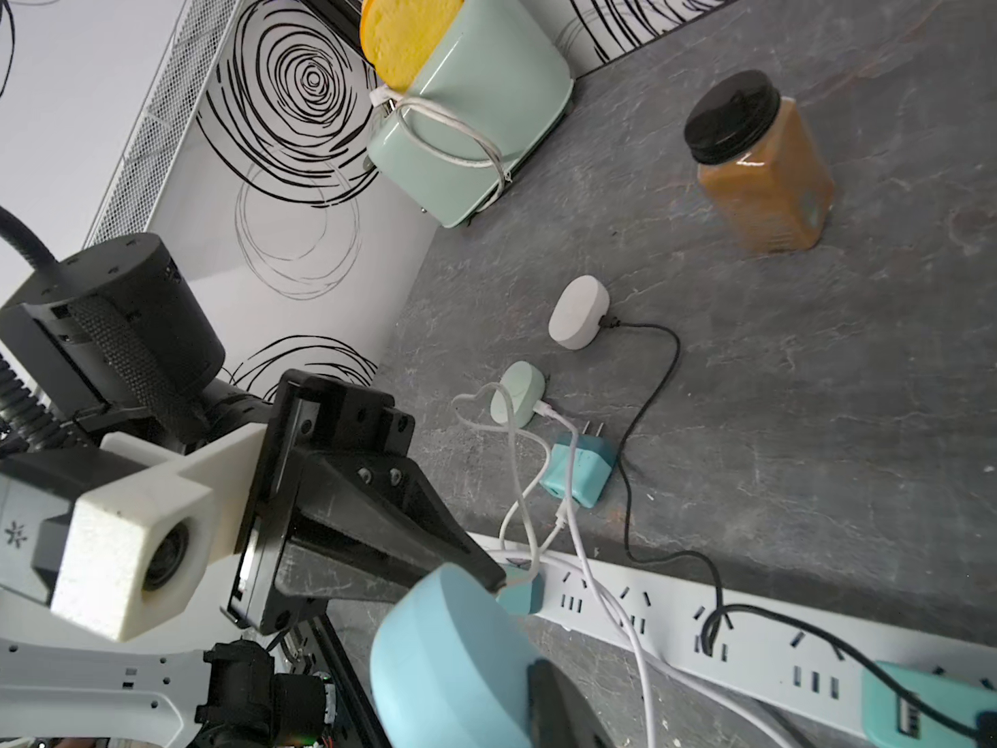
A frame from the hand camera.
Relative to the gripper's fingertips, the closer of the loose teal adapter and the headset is the headset.
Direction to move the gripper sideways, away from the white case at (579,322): left.
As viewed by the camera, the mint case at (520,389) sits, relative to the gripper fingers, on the right.
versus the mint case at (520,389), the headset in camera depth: closer
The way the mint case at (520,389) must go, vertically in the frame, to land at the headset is down.
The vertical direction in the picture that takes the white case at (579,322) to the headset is down.
